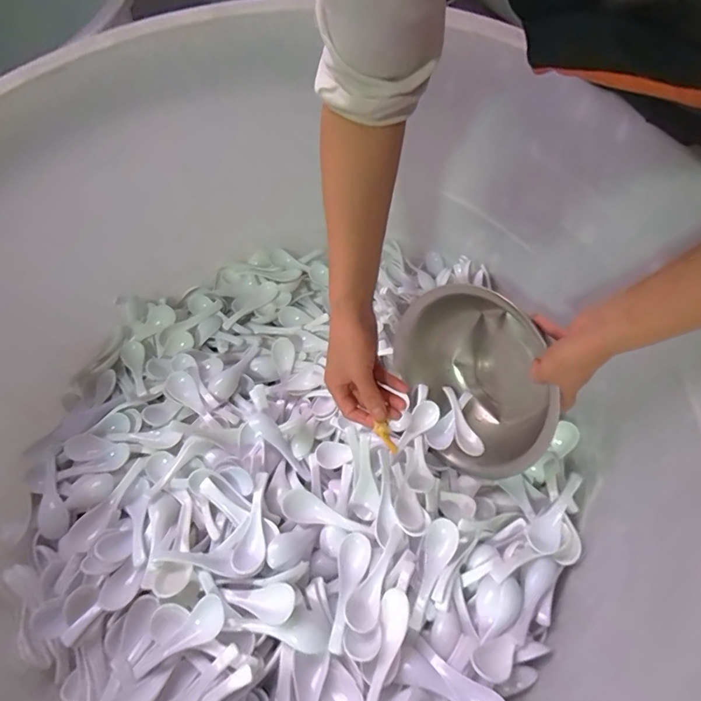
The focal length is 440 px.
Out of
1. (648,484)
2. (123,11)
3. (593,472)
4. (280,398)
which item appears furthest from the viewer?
(123,11)

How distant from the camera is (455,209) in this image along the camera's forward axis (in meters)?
0.656

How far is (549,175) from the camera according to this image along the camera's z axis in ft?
1.712

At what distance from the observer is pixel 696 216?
40.7 centimetres

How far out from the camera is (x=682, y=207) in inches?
16.35

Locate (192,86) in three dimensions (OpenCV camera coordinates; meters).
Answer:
(-0.213, -0.355, 0.587)

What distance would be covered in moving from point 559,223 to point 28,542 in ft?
2.459

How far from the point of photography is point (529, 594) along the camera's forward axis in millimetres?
476

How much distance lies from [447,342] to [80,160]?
55.6cm

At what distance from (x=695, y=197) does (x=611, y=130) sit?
10.3 cm

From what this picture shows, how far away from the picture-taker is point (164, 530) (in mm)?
512

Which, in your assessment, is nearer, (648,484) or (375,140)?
(375,140)

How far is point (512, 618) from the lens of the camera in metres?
0.457

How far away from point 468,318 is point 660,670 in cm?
42.3

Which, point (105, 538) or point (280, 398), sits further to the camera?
point (280, 398)

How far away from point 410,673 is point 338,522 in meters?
0.163

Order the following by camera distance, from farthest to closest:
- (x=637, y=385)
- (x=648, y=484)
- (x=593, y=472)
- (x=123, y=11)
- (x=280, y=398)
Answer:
(x=123, y=11), (x=280, y=398), (x=593, y=472), (x=637, y=385), (x=648, y=484)

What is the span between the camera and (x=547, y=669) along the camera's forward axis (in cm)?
42.6

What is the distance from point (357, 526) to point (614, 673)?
272mm

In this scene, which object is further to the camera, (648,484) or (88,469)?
(88,469)

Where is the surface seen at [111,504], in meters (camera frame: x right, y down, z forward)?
(-0.289, 0.186, 0.529)

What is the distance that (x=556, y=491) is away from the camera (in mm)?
553

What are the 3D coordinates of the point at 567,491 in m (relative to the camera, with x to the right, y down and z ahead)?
(0.268, 0.173, 0.538)
